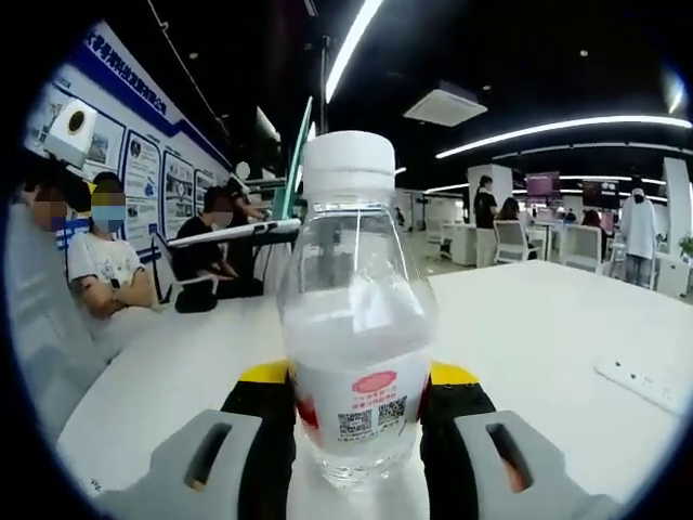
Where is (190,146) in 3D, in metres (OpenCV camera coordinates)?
(-2.331, -1.622, 2.218)

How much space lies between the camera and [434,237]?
4.787 meters

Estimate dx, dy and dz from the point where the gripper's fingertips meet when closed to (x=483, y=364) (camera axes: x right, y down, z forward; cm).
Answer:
(12.4, 5.3, 7.1)

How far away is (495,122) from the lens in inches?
119.39

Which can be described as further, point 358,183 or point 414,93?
point 414,93

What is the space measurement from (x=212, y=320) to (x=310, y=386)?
1.153ft

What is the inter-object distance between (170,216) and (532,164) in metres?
7.148

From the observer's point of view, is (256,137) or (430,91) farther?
(430,91)

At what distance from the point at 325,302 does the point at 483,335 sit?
0.277 meters

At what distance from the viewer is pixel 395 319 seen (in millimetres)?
62

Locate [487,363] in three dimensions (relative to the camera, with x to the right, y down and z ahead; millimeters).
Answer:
(141, 109, 200)

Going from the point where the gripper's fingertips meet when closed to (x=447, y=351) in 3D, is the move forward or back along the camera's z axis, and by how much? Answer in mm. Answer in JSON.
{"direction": "forward", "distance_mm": 108}

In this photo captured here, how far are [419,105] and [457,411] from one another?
337.6cm

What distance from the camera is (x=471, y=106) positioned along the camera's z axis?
226.7 cm

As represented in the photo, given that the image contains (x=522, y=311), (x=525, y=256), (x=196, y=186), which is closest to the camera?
(x=522, y=311)

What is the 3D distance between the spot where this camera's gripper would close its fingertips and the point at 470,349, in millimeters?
168

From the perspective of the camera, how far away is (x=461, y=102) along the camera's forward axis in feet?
7.248

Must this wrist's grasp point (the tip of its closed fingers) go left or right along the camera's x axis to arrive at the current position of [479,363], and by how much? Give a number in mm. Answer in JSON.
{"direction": "right", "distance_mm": 120}

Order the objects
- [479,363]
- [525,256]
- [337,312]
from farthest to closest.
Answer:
1. [525,256]
2. [479,363]
3. [337,312]

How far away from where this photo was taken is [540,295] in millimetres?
365

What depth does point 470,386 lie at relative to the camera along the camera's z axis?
7.6cm

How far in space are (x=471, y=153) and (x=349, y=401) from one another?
6.157 m

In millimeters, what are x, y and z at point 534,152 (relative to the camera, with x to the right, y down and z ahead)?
(4387, -2750, 3850)

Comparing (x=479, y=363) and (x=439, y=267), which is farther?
(x=439, y=267)

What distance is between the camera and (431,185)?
535.8 cm

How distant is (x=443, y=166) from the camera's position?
5.321 m

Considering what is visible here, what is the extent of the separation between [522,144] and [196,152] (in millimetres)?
6469
